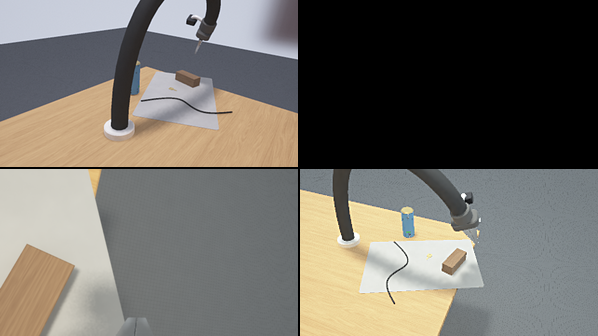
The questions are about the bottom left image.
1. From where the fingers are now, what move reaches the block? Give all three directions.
Left 9.3 cm / up 0.2 cm / forward 5.2 cm.
